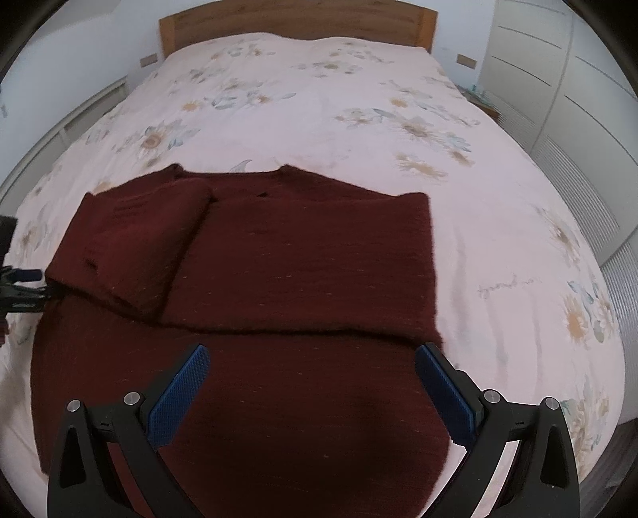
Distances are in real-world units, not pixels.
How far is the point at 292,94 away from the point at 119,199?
1.605 ft

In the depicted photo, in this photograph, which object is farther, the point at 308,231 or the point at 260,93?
the point at 260,93

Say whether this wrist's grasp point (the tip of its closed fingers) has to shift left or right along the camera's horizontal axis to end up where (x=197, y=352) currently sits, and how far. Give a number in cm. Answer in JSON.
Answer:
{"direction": "left", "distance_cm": 5.2}

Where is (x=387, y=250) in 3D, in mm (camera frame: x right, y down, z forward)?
(72, -22, 236)

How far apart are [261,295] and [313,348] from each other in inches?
2.58

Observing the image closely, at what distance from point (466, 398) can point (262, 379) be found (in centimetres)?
15.2

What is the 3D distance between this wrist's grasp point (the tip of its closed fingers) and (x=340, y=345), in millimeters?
70

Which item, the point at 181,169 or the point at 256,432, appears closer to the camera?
the point at 256,432

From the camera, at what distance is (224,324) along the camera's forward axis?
0.650 ft

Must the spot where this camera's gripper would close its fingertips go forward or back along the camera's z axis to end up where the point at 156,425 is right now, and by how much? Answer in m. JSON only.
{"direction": "back", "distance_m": 0.073}

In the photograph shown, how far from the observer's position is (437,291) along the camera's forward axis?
0.228 m

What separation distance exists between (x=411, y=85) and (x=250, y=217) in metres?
0.872

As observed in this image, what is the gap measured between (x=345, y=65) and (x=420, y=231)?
945mm

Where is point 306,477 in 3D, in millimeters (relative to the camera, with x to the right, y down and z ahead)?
(-6, 154, 136)

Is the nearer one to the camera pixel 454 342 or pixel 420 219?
pixel 454 342

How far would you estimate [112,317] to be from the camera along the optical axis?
192 mm

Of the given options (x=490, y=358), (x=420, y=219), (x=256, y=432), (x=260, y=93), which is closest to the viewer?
(x=256, y=432)

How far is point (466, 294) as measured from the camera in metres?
0.226

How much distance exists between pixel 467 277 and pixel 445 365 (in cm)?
19.7

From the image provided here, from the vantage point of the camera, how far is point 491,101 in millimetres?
1098

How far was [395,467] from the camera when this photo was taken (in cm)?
13.7

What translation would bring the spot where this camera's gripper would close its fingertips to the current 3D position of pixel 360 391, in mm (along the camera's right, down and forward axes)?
(34, 56, 43)

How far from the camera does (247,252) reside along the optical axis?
0.237 meters

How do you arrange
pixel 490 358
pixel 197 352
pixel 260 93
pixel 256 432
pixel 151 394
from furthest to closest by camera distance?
pixel 260 93
pixel 490 358
pixel 256 432
pixel 197 352
pixel 151 394

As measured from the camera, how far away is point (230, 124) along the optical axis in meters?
0.411

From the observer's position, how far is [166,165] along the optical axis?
1.100 ft

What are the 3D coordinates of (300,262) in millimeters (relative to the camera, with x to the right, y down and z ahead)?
(-13, -9, 232)
